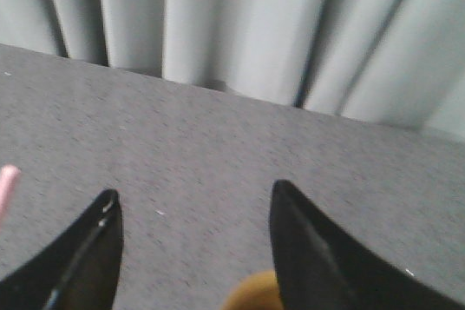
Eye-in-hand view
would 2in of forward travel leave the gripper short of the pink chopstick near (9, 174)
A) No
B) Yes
B
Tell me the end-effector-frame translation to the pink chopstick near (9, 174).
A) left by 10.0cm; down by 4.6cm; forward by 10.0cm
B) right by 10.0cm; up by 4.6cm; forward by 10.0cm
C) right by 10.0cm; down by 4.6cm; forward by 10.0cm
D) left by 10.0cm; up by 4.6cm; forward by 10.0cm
A
